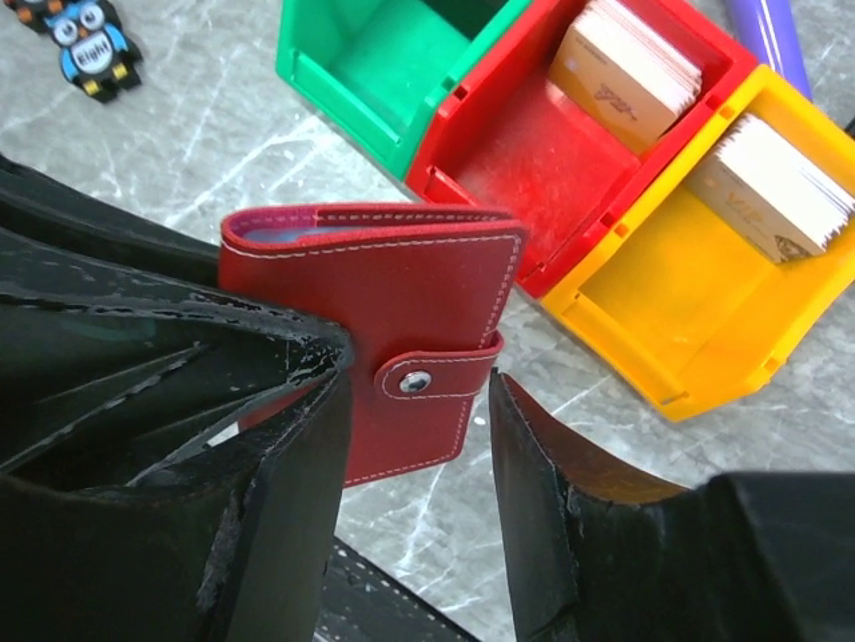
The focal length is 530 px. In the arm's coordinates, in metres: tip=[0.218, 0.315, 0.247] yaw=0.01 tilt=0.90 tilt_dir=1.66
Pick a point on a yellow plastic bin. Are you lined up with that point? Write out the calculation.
Yellow plastic bin: pixel (675, 300)
Spot straight below the gripper: (421, 381)
Error right in the picture ≈ 0.148 m
Error up in the picture ≈ 0.035 m
Picture right, in the arm's axes = (cos(yaw), sin(yaw)) = (cos(0.01), sin(0.01)) = (1.000, 0.010)
Picture up, in the arm's axes = (-sin(yaw), cos(yaw)) = (-0.010, 1.000)
Move = error right × picture right + error up × picture up = 0.148 × (1.000, 0.010) + 0.035 × (-0.010, 1.000) = (0.148, 0.036) m
Goal = tip + move = (0.218, 0.315) + (0.148, 0.036) = (0.366, 0.351) m
Length of the move = √(0.148² + 0.036²) = 0.152 m
Lined up (within 0.02 m)? 0.152 ≥ 0.02, so no
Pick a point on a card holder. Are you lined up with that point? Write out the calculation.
Card holder: pixel (417, 277)
Spot straight below the gripper: (421, 381)
Error right in the picture ≈ 0.002 m
Error up in the picture ≈ 0.028 m
Picture right, in the arm's axes = (cos(yaw), sin(yaw)) = (cos(0.01), sin(0.01)) = (1.000, 0.010)
Picture up, in the arm's axes = (-sin(yaw), cos(yaw)) = (-0.010, 1.000)
Move = error right × picture right + error up × picture up = 0.002 × (1.000, 0.010) + 0.028 × (-0.010, 1.000) = (0.002, 0.028) m
Goal = tip + move = (0.218, 0.315) + (0.002, 0.028) = (0.220, 0.343) m
Length of the move = √(0.002² + 0.028²) = 0.028 m
Lined up (within 0.02 m)? 0.028 ≥ 0.02, so no
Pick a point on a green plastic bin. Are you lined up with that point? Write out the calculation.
Green plastic bin: pixel (378, 63)
Spot straight below the gripper: (421, 381)
Error right in the picture ≈ -0.064 m
Error up in the picture ≈ 0.211 m
Picture right, in the arm's axes = (cos(yaw), sin(yaw)) = (cos(0.01), sin(0.01)) = (1.000, 0.010)
Picture up, in the arm's axes = (-sin(yaw), cos(yaw)) = (-0.010, 1.000)
Move = error right × picture right + error up × picture up = -0.064 × (1.000, 0.010) + 0.211 × (-0.010, 1.000) = (-0.066, 0.210) m
Goal = tip + move = (0.218, 0.315) + (-0.066, 0.210) = (0.152, 0.525) m
Length of the move = √((-0.066)² + 0.210²) = 0.220 m
Lined up (within 0.02 m)? 0.220 ≥ 0.02, so no
